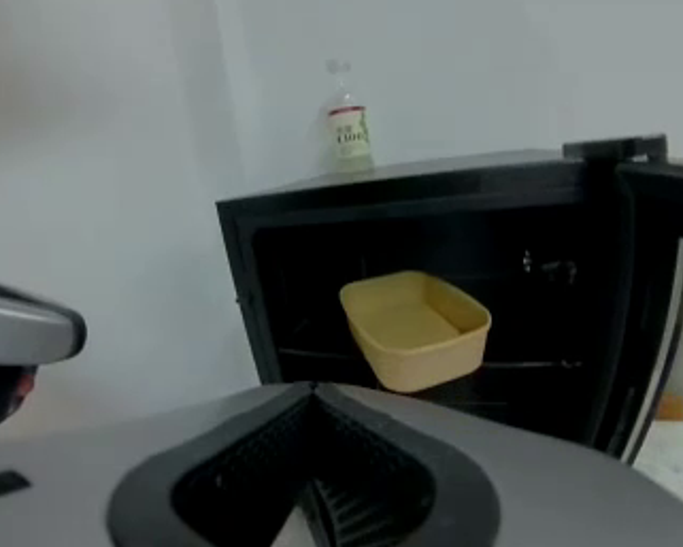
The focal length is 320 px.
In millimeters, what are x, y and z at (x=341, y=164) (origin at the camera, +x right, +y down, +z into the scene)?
(1, -181, 517)

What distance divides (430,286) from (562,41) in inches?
18.66

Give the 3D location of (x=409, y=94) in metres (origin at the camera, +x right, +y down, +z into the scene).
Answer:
(0.128, -0.322, 0.526)

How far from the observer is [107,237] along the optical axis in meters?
0.497

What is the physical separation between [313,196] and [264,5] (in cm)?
57.4

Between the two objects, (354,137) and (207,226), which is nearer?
(354,137)

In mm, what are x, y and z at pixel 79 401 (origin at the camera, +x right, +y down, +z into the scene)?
(-443, 234, 445)

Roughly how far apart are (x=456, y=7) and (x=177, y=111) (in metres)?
0.613

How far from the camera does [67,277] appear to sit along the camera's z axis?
0.431 meters

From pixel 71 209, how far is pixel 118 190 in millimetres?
100

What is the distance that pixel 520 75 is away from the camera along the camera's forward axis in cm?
44.8

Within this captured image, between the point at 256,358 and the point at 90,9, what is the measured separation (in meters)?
0.705

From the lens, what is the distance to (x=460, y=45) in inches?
18.14

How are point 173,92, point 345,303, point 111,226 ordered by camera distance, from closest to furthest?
point 345,303 → point 111,226 → point 173,92

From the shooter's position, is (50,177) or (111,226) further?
(111,226)

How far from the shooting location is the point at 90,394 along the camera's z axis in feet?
1.527

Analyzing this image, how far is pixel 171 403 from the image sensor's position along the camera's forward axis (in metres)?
0.629

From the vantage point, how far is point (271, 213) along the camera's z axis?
0.979ft

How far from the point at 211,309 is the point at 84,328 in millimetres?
635

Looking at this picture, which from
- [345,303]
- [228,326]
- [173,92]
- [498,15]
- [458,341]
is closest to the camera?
[458,341]

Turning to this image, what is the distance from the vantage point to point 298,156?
64.9 cm

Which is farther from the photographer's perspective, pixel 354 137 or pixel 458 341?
pixel 354 137

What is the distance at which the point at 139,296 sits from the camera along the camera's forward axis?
1.848ft
